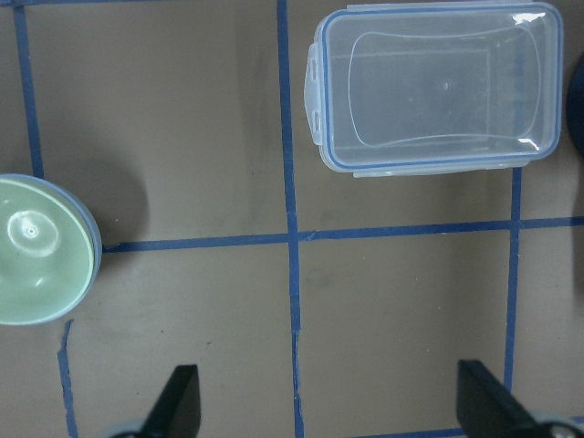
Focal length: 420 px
range to the surface at (130, 388) (millimeters)	456
measured depth of the surface at (139, 50) (millimeters)	401
the surface at (123, 211) z distance from camera (millimeters)	427
the surface at (61, 118) / the surface at (563, 189) distance (millimeters)	519
